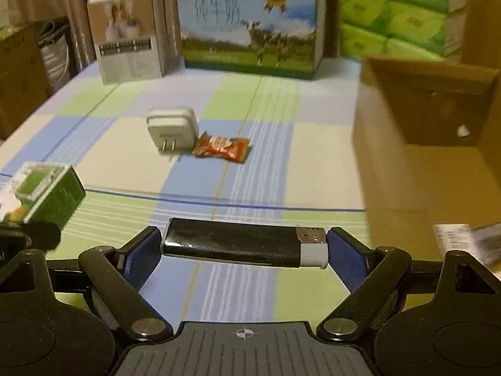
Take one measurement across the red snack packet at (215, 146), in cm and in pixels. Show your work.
Real span ≈ 6.9 cm
Opposite edges: (196, 144), (248, 151)
Apparent span = √((248 − 196)² + (151 − 144)²) = 52 px
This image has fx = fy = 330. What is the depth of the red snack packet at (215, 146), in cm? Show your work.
Distance from the camera = focal length × real span / apparent span = 330 × 6.9 / 52 = 43.8 cm
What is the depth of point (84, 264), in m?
0.083
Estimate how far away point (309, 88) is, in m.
0.575
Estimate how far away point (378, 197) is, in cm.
28.4
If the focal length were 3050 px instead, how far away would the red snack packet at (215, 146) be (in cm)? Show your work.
Distance from the camera = focal length × real span / apparent span = 3050 × 6.9 / 52 = 404.7 cm
